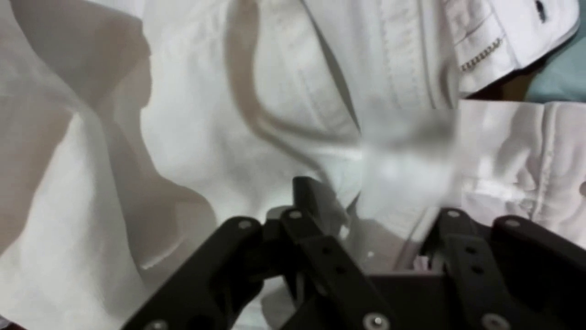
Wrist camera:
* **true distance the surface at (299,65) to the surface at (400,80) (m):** 0.047
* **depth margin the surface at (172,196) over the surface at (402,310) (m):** 0.113
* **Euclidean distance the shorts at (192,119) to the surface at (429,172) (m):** 0.119
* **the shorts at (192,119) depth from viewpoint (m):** 0.175
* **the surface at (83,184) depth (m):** 0.153
